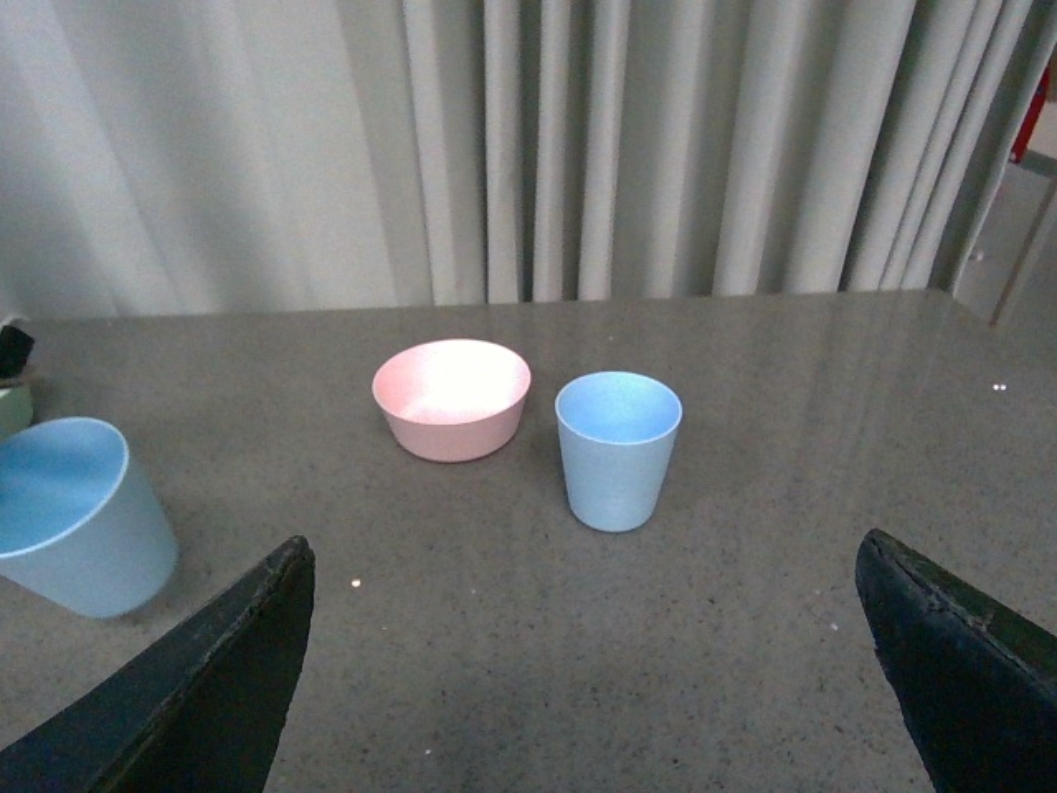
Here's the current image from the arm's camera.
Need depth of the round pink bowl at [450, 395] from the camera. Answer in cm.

56.0 centimeters.

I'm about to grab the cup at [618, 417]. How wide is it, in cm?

I'd put it at 6.6 centimeters.

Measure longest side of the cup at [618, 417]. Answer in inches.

I'd guess 4.1 inches.

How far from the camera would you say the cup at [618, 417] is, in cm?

Its depth is about 44.7 centimeters.

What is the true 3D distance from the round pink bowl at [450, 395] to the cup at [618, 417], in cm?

roughly 17.1 centimeters

